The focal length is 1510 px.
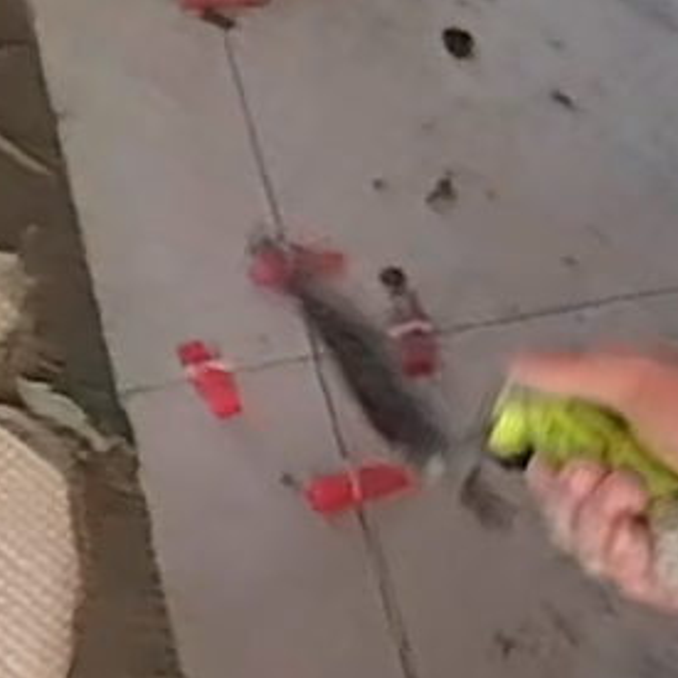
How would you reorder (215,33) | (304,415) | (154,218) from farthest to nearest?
(215,33) > (154,218) > (304,415)

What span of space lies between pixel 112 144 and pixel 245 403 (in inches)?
10.27

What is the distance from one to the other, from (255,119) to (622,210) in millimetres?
302

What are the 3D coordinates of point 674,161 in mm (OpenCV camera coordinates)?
(267, -142, 1210)

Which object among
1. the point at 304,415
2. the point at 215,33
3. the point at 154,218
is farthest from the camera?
the point at 215,33

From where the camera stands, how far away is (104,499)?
60.6 cm

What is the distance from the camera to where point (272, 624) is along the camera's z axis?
945 millimetres

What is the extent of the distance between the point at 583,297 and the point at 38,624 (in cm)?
63.5

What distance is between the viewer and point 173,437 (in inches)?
40.77

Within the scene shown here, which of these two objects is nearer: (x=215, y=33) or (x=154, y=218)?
(x=154, y=218)

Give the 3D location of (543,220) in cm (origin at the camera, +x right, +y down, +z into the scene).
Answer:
(15.8, -9.2, 117.3)

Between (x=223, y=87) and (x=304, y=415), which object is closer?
(x=304, y=415)

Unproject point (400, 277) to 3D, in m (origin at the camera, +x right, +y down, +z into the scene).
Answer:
(0.046, -0.046, 1.123)

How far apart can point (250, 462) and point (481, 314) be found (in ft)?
0.69

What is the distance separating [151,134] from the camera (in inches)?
47.15

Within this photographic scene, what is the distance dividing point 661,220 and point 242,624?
47.4cm

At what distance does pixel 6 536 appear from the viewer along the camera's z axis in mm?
597

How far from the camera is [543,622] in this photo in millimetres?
964

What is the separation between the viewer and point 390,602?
96.7 cm

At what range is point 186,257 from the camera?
1131mm

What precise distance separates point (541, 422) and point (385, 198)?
1.958 ft

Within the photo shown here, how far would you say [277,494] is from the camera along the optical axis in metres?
1.00
